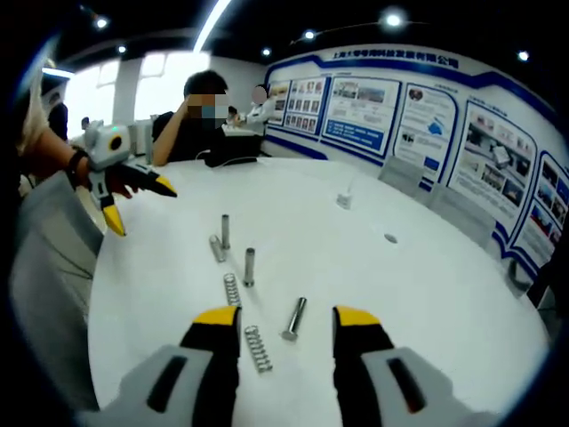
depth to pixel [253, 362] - 0.15 meters.
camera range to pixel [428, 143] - 1.46 meters.
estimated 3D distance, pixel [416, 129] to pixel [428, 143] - 0.22 meters.
